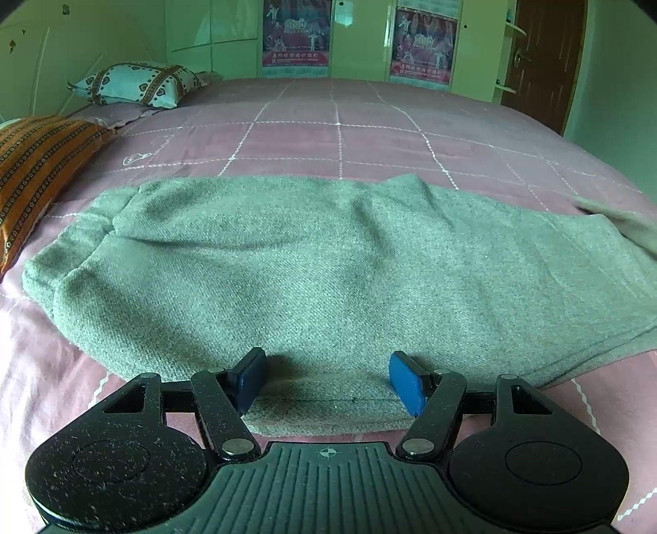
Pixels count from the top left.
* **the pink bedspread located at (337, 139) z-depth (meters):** 0.441
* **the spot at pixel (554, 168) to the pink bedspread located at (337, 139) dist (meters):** 0.475
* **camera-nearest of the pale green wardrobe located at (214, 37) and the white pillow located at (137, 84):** white pillow
